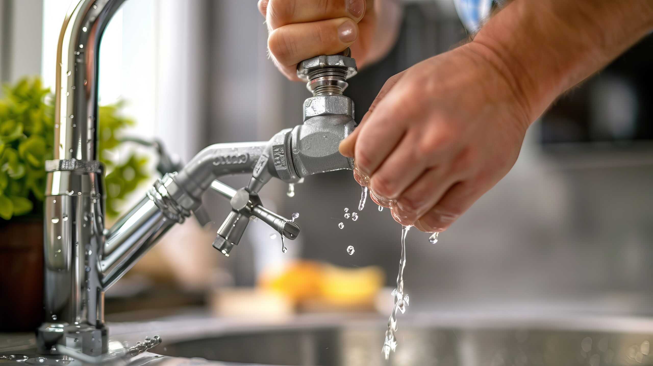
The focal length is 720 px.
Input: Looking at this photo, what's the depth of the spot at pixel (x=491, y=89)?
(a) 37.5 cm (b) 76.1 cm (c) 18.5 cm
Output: a
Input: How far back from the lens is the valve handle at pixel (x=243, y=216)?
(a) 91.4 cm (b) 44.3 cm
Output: b
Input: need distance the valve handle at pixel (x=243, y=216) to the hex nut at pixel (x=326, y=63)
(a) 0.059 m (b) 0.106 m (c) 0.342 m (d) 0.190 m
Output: b
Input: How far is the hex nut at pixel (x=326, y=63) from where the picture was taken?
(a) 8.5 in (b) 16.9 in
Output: b
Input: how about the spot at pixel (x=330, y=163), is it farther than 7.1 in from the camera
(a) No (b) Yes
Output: b
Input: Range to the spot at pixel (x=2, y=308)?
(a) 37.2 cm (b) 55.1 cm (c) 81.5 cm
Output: b
